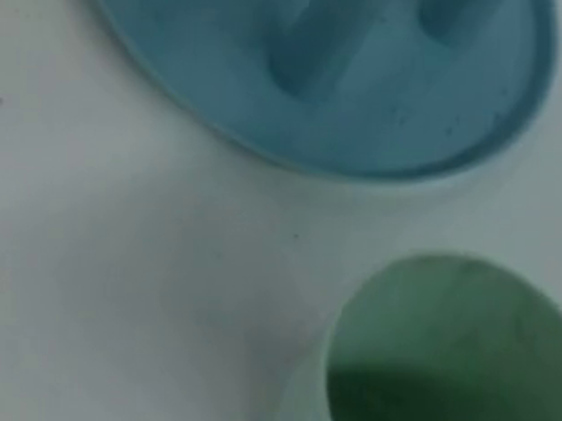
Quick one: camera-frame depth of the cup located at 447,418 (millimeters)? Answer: ~323 millimeters
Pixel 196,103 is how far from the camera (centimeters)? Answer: ~36.9 centimeters
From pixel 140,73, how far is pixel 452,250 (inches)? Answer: ~4.9 inches
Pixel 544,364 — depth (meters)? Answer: ~0.293 meters
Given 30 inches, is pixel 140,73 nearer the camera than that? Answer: yes
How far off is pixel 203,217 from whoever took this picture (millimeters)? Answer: ~357 millimeters
